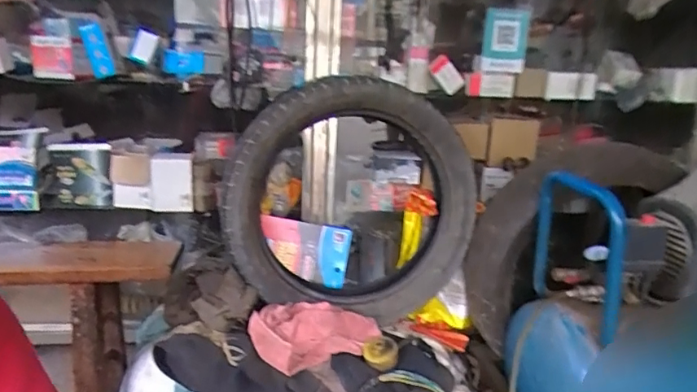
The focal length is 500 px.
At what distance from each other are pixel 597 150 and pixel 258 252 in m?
0.758

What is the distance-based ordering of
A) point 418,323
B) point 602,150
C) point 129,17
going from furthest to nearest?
point 129,17, point 418,323, point 602,150

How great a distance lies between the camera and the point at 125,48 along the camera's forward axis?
1.221m

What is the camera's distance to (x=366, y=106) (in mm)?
1086

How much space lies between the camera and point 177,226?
137.4cm

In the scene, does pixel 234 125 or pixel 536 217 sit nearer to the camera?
pixel 536 217

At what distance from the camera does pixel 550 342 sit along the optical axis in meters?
0.940

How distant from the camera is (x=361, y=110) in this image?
1.105 meters

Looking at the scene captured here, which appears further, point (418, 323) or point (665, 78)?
point (665, 78)

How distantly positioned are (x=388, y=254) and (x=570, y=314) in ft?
1.526

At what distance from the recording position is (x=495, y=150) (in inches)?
51.90

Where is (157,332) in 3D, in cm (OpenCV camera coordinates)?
(-43.4, 31.0, 114.5)

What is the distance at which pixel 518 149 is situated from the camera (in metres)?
1.308

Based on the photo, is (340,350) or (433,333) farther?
(433,333)

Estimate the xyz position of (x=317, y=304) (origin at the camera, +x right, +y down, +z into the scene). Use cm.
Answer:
(-6.5, 22.6, 104.5)

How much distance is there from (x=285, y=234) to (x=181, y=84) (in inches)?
16.90

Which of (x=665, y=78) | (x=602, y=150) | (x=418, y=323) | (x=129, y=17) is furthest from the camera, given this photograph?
(x=129, y=17)

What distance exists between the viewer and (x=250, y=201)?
1068mm

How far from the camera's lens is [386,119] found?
3.676ft

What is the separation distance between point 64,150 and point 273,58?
52.9 centimetres

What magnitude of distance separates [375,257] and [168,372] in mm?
560

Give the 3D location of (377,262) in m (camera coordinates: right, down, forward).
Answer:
(0.073, 0.167, 1.268)

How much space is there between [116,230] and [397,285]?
784mm
